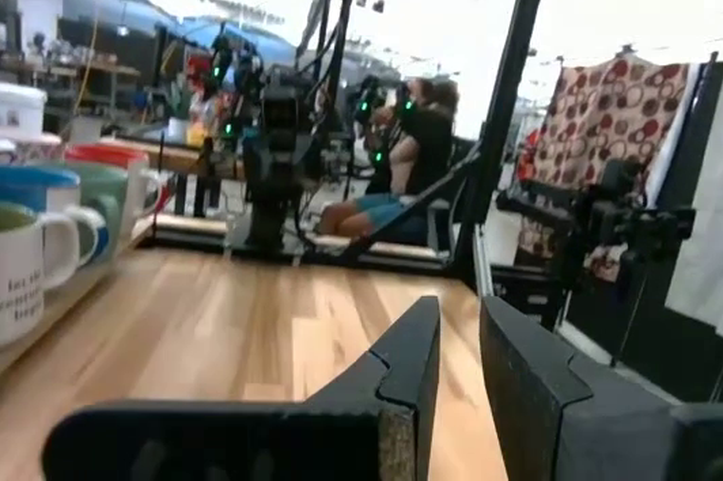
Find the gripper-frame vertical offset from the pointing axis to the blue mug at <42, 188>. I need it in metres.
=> It's 0.027 m down in the gripper's frame.
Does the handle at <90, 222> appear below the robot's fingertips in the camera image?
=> No.
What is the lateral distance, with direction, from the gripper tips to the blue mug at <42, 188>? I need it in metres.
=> I'd say 0.328 m to the left.
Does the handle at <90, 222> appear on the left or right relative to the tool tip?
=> left
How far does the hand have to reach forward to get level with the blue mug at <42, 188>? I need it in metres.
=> About 0.257 m.
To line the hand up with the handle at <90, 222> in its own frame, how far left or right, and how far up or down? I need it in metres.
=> It's 0.307 m to the left and 0.061 m down.
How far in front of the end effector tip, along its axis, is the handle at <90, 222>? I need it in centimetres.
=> About 27.1 cm along the axis.
